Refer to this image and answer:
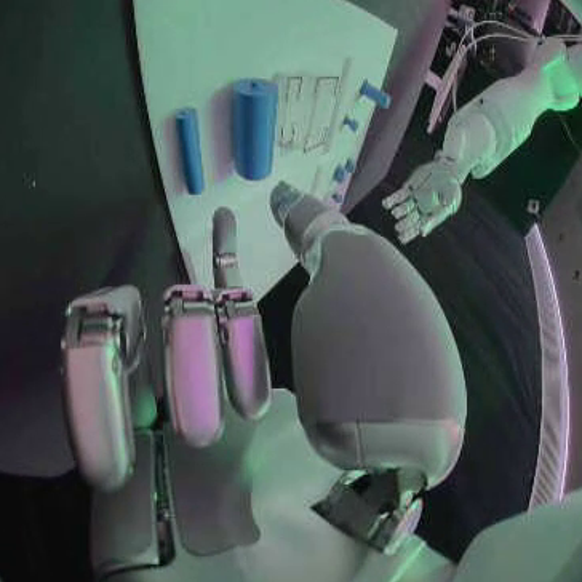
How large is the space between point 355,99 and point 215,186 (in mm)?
236

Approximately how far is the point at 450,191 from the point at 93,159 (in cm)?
48.1

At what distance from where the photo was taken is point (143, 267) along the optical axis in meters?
0.159

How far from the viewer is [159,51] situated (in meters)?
0.073

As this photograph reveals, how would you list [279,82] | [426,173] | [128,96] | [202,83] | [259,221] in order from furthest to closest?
[426,173] > [259,221] > [279,82] > [202,83] > [128,96]

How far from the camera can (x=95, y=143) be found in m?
0.076

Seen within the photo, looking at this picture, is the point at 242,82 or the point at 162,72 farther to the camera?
the point at 242,82

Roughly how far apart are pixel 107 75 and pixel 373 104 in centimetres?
39.4

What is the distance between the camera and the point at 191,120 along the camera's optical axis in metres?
0.103

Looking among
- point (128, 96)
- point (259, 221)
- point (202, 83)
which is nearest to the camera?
point (128, 96)

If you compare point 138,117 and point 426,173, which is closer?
point 138,117

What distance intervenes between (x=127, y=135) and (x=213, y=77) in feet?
0.214

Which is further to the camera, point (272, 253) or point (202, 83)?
point (272, 253)

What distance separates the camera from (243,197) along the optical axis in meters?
0.211

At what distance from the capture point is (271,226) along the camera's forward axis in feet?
0.954

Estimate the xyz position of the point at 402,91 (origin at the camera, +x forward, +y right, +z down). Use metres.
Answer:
(0.399, 0.284, -0.382)

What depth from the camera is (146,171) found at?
114 mm

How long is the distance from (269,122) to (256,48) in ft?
0.173

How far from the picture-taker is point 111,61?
0.057 metres

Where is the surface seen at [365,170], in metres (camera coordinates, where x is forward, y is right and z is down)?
(0.511, 0.200, -0.250)

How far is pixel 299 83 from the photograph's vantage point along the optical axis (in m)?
0.156

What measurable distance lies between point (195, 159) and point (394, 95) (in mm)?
477

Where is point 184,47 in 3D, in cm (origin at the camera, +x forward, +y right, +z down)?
(8.2, -6.0, -11.4)
